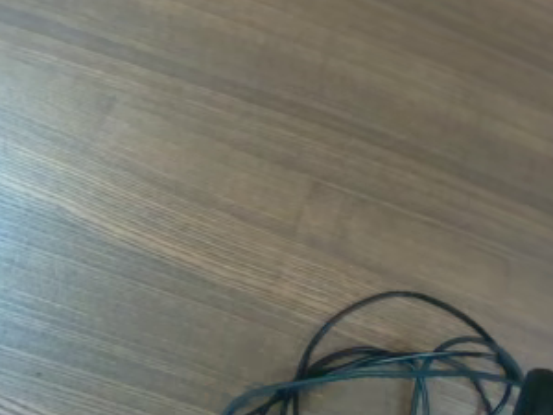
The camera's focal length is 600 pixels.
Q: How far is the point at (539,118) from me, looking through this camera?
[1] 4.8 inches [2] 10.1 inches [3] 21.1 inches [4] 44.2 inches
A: 3
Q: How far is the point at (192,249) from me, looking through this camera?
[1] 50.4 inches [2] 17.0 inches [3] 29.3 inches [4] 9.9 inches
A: 2
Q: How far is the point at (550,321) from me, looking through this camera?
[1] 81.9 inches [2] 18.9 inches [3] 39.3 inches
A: 2
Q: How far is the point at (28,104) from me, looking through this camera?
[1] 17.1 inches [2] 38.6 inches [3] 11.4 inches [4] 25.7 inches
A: 1
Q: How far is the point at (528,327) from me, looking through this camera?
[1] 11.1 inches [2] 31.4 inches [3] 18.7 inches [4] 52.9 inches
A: 3
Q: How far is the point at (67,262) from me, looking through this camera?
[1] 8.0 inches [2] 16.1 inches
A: 2
